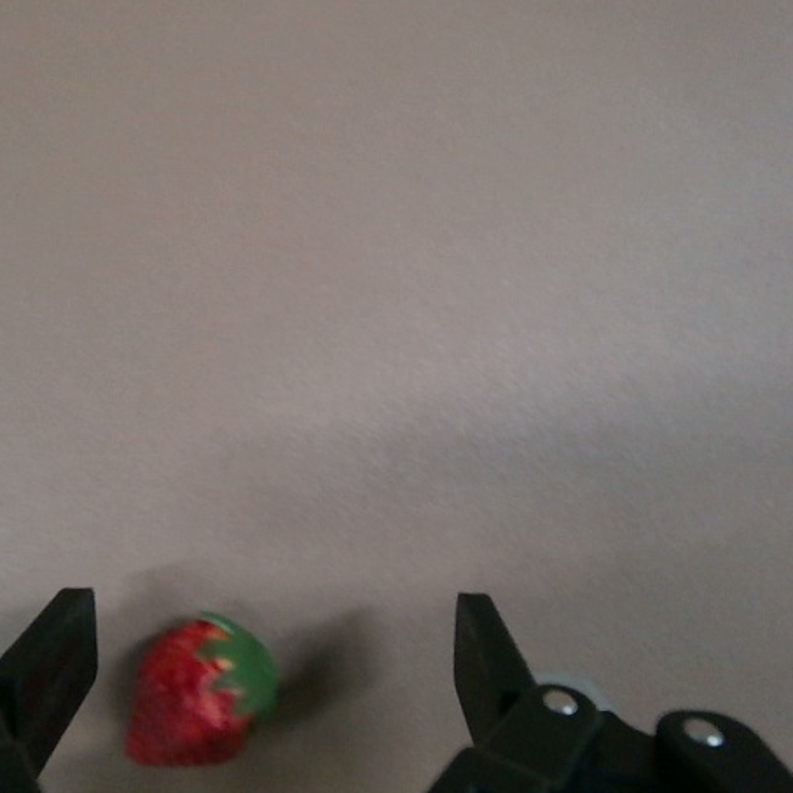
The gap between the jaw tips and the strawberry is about 2 centimetres.
